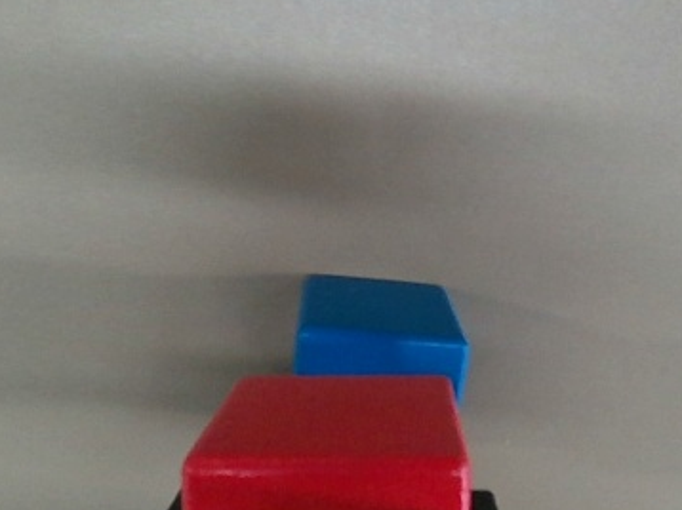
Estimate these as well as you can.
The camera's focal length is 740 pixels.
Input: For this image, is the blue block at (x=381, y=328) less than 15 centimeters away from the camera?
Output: Nope
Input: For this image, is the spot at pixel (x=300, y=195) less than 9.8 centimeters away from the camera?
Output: Nope
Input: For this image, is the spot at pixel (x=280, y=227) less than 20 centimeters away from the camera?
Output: Nope
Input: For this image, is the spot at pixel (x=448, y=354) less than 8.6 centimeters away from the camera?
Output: Nope
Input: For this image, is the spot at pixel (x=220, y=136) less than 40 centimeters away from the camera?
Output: Yep
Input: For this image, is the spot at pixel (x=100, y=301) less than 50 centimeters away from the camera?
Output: Yep
